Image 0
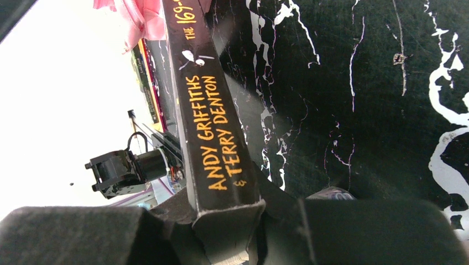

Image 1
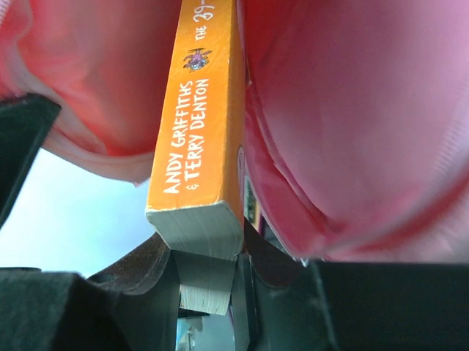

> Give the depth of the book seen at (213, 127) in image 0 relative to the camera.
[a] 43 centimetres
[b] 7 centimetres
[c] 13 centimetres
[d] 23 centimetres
b
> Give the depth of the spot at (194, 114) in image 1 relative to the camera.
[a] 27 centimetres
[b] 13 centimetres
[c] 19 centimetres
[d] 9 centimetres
d
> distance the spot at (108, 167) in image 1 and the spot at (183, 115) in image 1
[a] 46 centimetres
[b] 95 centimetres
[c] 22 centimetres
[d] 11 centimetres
d
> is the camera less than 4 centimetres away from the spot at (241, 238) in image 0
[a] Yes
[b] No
b
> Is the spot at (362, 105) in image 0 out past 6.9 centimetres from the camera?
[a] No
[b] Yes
b
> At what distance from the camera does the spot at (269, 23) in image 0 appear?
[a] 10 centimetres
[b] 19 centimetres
b
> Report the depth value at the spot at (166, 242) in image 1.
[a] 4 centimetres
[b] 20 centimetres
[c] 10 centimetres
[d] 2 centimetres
c
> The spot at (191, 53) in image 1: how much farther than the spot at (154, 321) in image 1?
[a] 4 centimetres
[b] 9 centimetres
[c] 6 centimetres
a
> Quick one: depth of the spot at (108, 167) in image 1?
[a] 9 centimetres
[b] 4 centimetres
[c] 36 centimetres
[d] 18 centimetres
d
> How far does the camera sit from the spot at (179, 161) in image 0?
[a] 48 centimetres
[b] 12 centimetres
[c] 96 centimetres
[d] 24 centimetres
a
